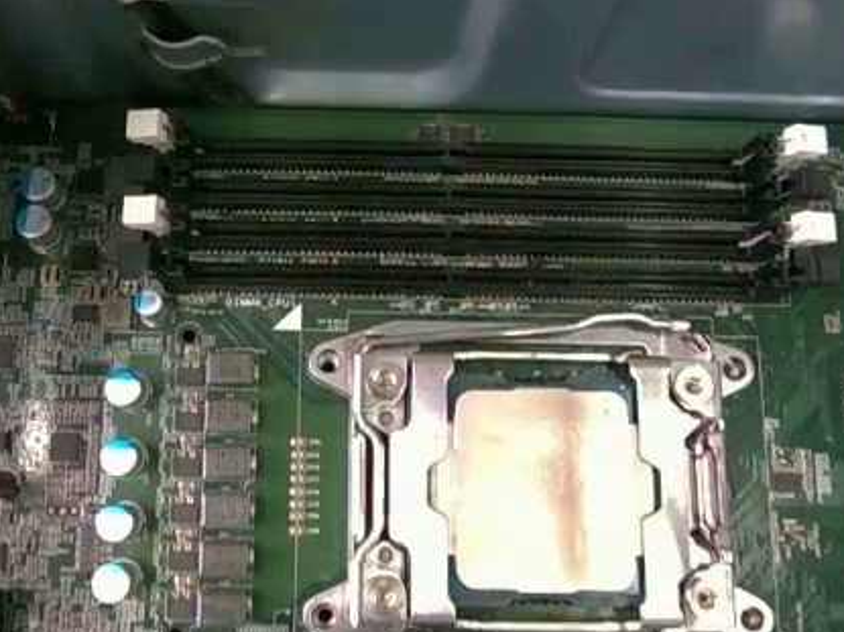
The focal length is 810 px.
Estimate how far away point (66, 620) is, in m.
0.17
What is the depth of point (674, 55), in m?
0.18
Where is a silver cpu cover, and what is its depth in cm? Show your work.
Pixel: (539, 468)
Opposite edges: (349, 504), (725, 493)
Apparent size = √((725 − 349)² + (504 − 493)²) = 376 px
Physical size ≈ 8.3 cm
Distance from the camera = focal length × physical size ÷ apparent size = 810 × 8.3 ÷ 376 = 17.9 cm
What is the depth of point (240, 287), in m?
0.18
